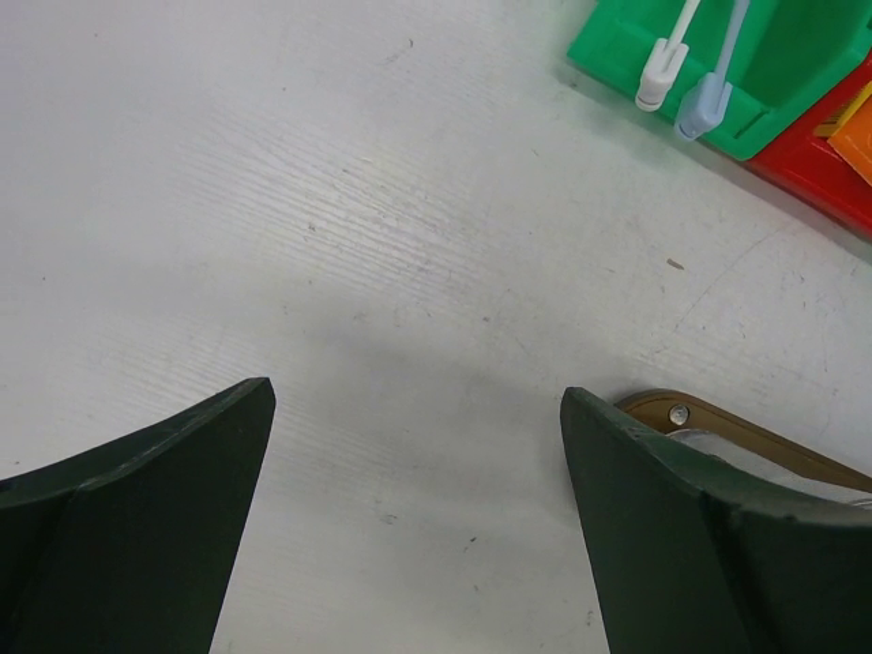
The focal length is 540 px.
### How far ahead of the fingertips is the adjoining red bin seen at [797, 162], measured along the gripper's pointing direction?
approximately 18 cm

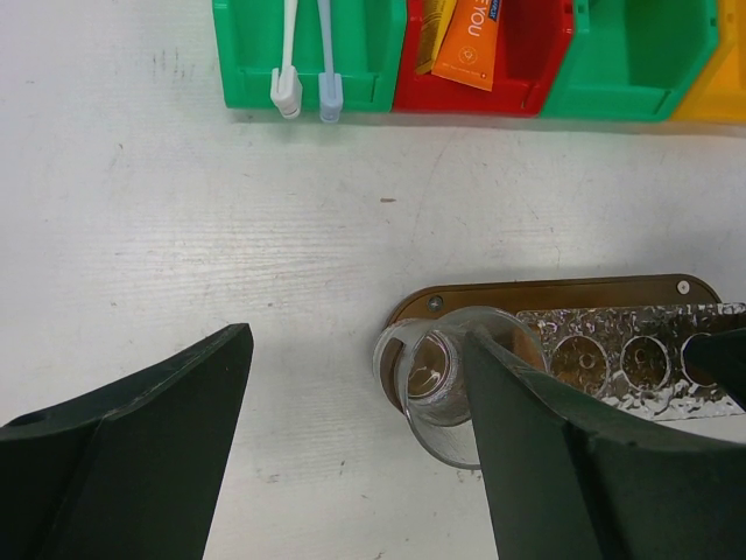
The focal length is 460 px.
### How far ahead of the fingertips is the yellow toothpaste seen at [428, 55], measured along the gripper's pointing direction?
approximately 26 cm

